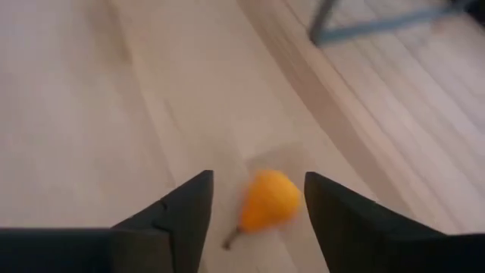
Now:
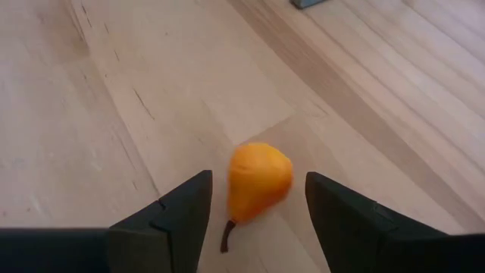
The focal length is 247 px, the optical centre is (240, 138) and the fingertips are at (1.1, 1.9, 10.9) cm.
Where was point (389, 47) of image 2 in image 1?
[388, 90]
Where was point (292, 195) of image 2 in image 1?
[293, 219]
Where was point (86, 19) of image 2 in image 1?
[130, 30]
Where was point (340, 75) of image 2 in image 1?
[342, 109]
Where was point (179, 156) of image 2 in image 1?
[197, 165]
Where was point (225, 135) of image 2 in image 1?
[236, 151]
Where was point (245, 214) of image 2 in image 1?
[253, 225]
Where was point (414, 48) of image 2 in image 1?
[411, 95]
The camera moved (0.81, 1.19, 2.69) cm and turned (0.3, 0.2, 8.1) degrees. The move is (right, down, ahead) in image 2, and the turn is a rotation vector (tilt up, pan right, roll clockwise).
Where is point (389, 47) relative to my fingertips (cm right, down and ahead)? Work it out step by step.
Same point in image 1: (388, 90)
Lens distortion: small
Without the rotation = (388, 90) rotated by (-0.3, -0.2, -8.1) degrees = (379, 71)
Parallax in y = 71 - 47 = 24 px
Pixels from centre = 71 - 138 = -67 px
Depth = (focal length * move down - pixels from centre * move ahead) / parallax = (247 * 1.19 - (-67) * 2.69) / 24 = (293.93 - (-180.23)) / 24 = 474.16 / 24 = 19.8 cm
Right of the camera: about 12.1 cm
Down from the camera: about -7.4 cm
Offset = (right, down, depth) - fingertips = (12.1, -7.4, 19.8) - (1.1, 1.9, 10.9) = (11.0, -9.3, 8.9) cm
Is that point where the fingertips would close? no
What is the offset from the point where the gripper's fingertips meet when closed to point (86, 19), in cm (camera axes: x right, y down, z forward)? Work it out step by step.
Same point in image 1: (130, 30)
Lens distortion: small
Without the rotation = (130, 30) rotated by (-0.3, -0.2, -8.1) degrees = (115, 48)
Parallax in x = 115 - 86 = 29 px
Pixels from centre = 115 - 240 = -125 px
Depth = (focal length * move right - pixels from centre * move ahead) / parallax = (247 * 0.81 - (-125) * 2.69) / 29 = (200.07 - (-336.25)) / 29 = 536.32 / 29 = 18.5 cm
Right of the camera: about -11.8 cm
Down from the camera: about -9.0 cm
Offset = (right, down, depth) - fingertips = (-11.8, -9.0, 18.5) - (1.1, 1.9, 10.9) = (-12.9, -10.9, 7.6) cm
Is that point where the fingertips would close? no
